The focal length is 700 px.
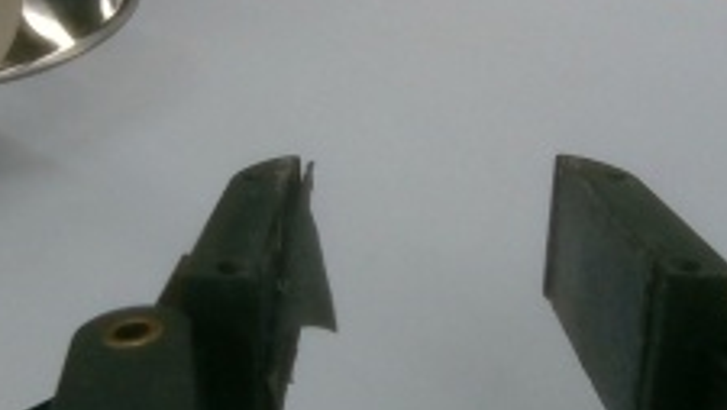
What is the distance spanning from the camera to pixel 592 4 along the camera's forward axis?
0.386m

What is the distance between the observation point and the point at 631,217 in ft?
0.266

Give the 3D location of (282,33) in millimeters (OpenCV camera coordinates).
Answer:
(-46, -98, 394)

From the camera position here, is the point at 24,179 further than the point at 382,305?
Yes

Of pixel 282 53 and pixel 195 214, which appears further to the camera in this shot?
pixel 282 53

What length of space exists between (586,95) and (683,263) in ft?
0.907

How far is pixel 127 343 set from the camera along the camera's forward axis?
6.8 centimetres

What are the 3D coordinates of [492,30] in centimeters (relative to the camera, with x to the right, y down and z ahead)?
(7.0, -9.5, 37.8)

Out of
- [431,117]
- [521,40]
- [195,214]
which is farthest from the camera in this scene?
[521,40]

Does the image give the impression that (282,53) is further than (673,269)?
Yes

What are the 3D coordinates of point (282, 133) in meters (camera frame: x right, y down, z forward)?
(-0.038, -0.034, 0.331)

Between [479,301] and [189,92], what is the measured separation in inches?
7.65

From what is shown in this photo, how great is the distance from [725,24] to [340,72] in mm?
200

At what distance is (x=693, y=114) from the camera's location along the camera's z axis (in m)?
0.313

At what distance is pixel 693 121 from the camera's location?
0.309m

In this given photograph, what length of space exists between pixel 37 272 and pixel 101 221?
3.3cm

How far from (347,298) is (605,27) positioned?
21.6cm

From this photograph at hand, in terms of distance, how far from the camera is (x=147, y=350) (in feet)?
0.220

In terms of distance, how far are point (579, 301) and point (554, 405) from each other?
0.475 ft

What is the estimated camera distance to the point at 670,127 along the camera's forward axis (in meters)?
0.309

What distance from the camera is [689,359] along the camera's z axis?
73 millimetres

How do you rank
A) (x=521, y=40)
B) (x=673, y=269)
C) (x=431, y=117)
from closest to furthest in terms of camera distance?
(x=673, y=269), (x=431, y=117), (x=521, y=40)

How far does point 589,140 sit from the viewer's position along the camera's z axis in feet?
1.013
